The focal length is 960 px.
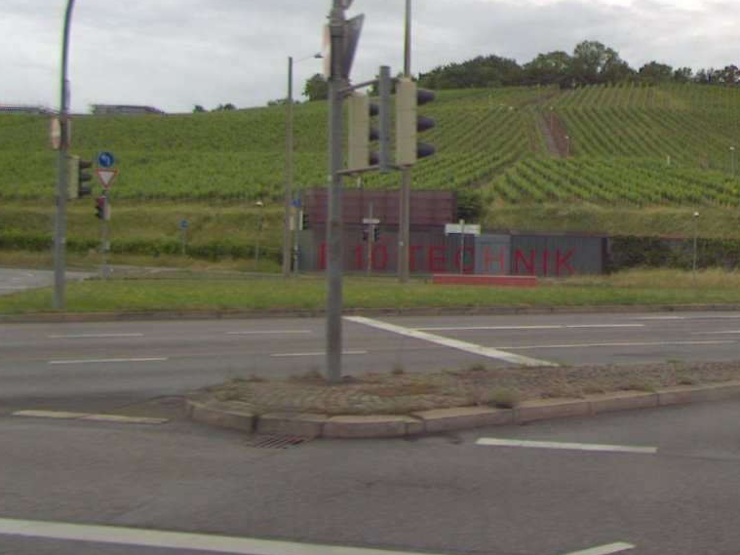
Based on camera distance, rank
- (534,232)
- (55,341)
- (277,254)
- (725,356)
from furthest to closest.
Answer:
(277,254) → (534,232) → (55,341) → (725,356)

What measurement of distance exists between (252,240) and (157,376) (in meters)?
54.2

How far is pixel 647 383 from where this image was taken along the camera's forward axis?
10210 millimetres

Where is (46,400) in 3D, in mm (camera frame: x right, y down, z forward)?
(-3028, 1130, 10054)

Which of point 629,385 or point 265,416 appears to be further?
point 629,385

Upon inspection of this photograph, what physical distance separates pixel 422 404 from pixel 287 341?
22.2ft

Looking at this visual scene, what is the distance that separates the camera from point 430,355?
45.1 ft

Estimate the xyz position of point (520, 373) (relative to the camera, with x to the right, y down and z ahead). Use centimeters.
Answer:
(172, 106, 1090)

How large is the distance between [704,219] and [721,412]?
57925 millimetres

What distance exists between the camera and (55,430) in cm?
846

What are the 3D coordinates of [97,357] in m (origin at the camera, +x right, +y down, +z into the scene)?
(-3.50, 1.00, 13.63)

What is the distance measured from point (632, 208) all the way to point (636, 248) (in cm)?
496

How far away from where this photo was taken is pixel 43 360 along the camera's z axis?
43.7 ft

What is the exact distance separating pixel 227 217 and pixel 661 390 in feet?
203

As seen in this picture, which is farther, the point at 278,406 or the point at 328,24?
the point at 328,24

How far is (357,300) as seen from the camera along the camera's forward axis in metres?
22.7

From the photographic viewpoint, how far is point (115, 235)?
68.3 meters

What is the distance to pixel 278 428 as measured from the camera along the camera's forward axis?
8742 millimetres

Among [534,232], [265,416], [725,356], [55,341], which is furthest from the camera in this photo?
[534,232]

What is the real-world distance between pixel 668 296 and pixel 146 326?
1369cm

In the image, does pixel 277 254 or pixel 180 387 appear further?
pixel 277 254

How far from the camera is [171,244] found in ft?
221

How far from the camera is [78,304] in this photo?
21.0 meters
